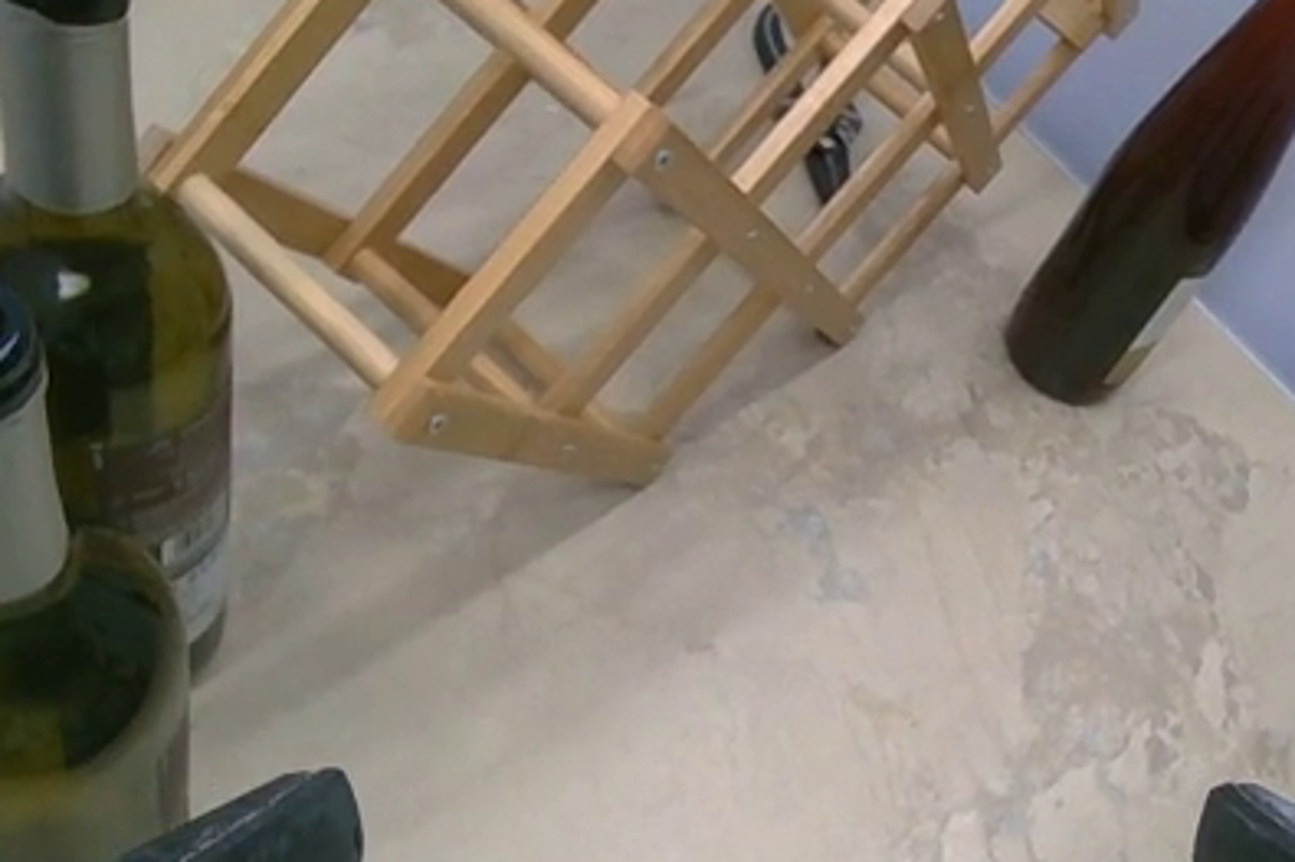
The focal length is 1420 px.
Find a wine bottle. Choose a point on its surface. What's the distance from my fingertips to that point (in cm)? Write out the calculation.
Where the fingertips would meet: pixel (773, 801), depth ~ 14.8 cm
Wine bottle: pixel (1191, 152), depth ~ 64.5 cm
Ahead = object depth - fingertip depth = 64.5 - 14.8 = 49.7 cm
Right of the fingertips ~ 16.6 cm
Down from the fingertips ~ -21.4 cm
Straight-line distance = sqrt(ahead**2 + right**2 + down**2) = sqrt(49.7**2 + 16.6**2 + (-21.4)**2) = 56.6 cm
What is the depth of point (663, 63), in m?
0.628
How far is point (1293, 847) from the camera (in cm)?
11.9
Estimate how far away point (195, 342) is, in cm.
38.6
